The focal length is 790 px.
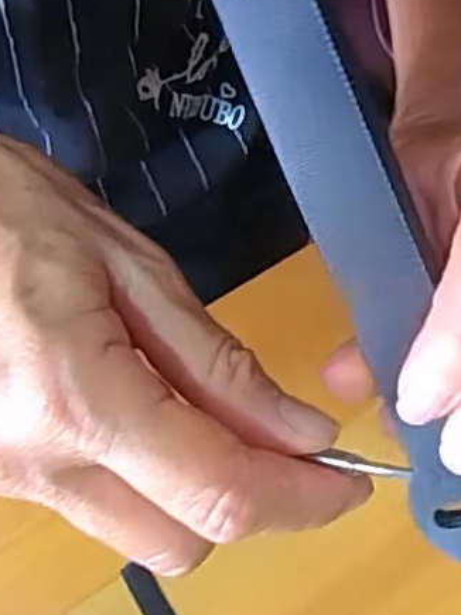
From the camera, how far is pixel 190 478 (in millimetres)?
162

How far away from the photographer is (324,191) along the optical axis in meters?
0.168

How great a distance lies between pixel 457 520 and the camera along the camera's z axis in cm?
18.5

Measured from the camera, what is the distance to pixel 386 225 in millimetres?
167

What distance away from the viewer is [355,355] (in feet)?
0.593

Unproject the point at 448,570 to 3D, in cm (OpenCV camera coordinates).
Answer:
(8.6, 10.3, 33.3)

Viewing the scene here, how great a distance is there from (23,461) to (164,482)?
31 mm

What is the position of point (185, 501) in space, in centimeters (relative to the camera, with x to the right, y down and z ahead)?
(-0.9, 3.9, 16.5)

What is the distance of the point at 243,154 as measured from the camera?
0.410 meters

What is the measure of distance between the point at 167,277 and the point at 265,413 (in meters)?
0.039

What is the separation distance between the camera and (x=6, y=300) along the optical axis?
169mm

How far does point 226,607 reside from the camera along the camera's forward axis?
32.0 centimetres

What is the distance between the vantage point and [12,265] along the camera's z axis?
0.564 ft

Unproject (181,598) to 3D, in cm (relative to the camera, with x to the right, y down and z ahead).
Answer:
(-2.0, 11.2, 31.7)

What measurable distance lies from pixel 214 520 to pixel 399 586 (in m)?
0.189
